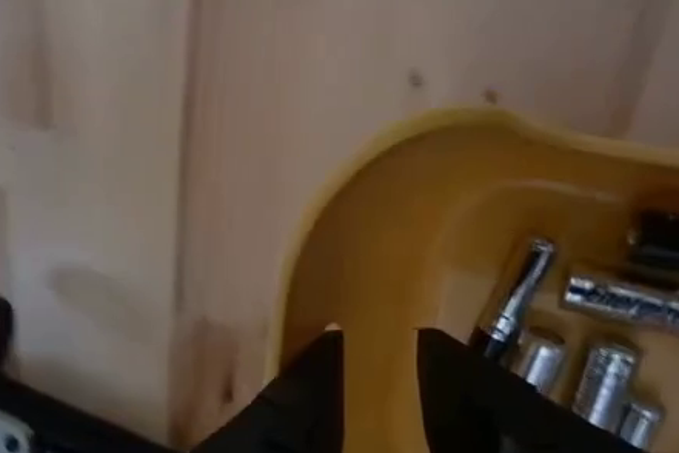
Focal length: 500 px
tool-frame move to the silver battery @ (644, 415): 7.8 cm to the right, 3.0 cm down, 1.9 cm forward
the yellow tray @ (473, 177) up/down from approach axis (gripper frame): 3.1 cm up
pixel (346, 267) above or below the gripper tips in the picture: above
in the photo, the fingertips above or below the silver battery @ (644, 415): above
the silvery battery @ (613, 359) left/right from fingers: 6.8 cm to the right
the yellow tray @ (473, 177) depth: 13.8 cm
